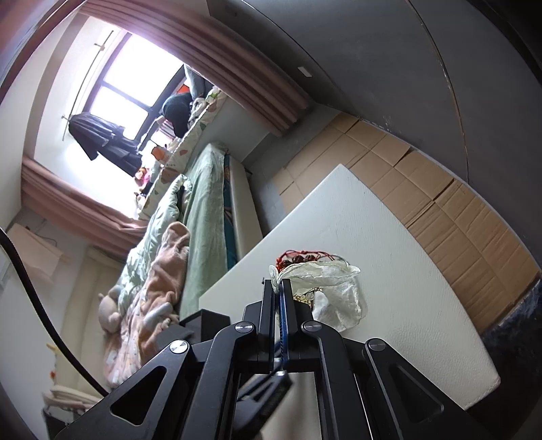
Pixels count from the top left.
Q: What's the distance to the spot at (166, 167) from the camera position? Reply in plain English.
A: The estimated depth of the spot at (166, 167) from the camera is 159.8 cm.
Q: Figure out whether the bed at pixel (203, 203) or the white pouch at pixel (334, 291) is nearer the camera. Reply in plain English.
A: Looking at the white pouch at pixel (334, 291) and the bed at pixel (203, 203), the camera sits closer to the white pouch.
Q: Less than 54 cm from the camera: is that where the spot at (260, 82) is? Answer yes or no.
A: No.
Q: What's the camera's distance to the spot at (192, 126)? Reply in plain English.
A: Seen from the camera, the spot at (192, 126) lies at a depth of 145.4 cm.
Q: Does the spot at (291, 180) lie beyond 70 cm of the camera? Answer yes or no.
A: Yes.
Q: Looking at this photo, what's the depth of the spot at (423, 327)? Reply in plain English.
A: Relative to the camera, the spot at (423, 327) sits at a depth of 13.6 cm.
